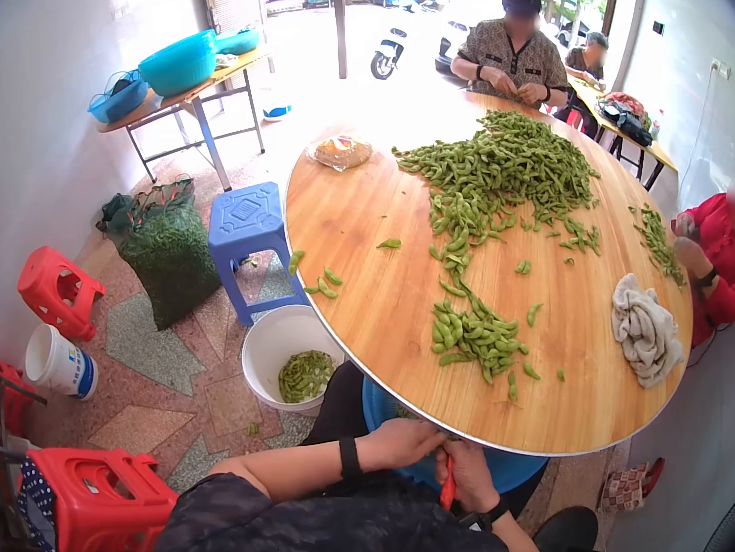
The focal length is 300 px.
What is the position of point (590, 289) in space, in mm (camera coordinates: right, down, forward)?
(439, 28, 468)

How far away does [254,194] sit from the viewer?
1.013 metres

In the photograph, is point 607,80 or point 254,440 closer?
point 254,440

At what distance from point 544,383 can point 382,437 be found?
25.5 centimetres

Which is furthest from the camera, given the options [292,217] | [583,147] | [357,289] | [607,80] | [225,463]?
[607,80]

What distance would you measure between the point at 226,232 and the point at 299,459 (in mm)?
807

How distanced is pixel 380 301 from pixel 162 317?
1.210 meters

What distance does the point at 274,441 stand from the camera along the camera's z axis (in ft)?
3.228

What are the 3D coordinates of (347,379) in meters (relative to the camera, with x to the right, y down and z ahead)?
(-0.041, 0.217, 0.605)

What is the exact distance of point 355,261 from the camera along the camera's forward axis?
1.634 ft

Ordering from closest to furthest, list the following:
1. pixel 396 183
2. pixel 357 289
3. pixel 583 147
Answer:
pixel 357 289 → pixel 396 183 → pixel 583 147

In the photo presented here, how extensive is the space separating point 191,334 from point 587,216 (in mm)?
1559

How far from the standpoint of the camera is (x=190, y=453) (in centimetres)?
92.2

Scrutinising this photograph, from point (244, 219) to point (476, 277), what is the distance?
0.783 metres

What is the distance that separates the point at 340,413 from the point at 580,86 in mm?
2284

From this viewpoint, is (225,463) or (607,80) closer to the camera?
(225,463)

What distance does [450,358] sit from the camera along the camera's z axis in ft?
1.321

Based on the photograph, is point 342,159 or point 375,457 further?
point 342,159

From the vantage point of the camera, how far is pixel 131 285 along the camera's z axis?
4.446ft

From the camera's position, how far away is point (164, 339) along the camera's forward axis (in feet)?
3.878

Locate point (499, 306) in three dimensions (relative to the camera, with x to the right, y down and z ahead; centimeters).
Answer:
(21.4, 5.0, 45.0)

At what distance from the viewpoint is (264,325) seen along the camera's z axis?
3.060 feet

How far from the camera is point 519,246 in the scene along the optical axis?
0.521 metres
